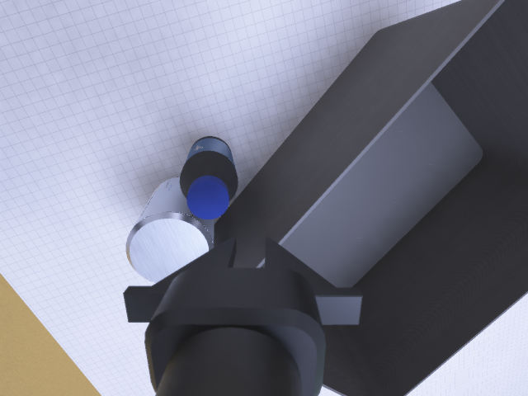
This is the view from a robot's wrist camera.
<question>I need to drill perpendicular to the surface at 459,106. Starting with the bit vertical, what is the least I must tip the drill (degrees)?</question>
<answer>90</answer>
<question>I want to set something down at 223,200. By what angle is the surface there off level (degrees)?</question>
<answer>0</answer>
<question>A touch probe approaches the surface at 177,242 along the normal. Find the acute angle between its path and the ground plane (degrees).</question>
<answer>90</answer>
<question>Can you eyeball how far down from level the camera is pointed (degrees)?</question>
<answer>67</answer>
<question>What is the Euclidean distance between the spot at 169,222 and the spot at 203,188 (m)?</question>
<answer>0.06</answer>
